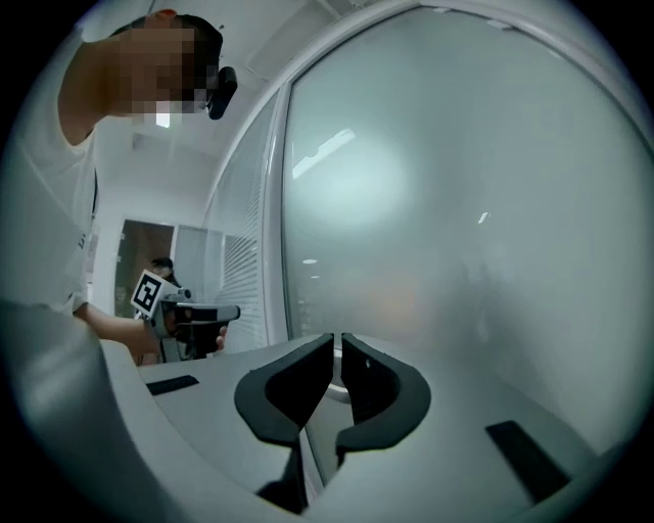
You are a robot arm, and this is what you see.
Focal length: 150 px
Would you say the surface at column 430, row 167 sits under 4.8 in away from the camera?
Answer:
No
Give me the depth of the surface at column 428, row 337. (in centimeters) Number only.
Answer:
17.1
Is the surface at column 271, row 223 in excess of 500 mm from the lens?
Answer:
No
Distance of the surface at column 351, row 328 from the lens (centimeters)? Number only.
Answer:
25.4
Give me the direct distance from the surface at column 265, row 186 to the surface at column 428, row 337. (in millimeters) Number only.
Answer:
523
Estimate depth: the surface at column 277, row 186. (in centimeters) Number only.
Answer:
40.7
